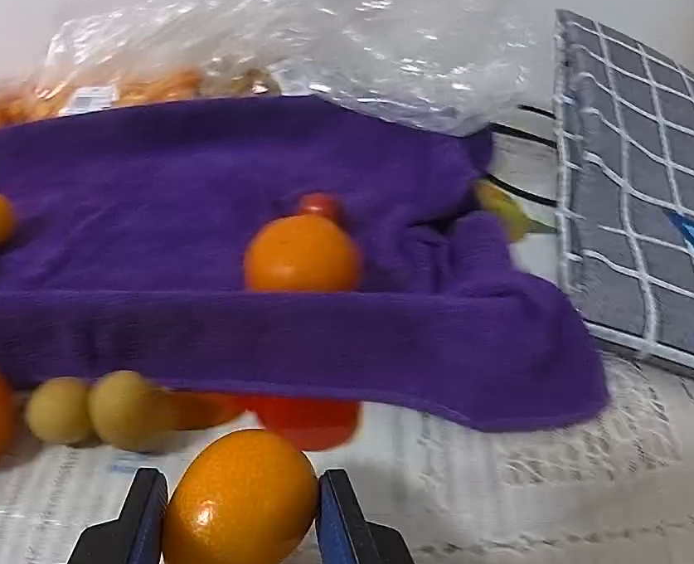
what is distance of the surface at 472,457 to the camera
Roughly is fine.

roughly 159mm

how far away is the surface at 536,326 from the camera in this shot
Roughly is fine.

roughly 160mm

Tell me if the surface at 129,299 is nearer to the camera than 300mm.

yes

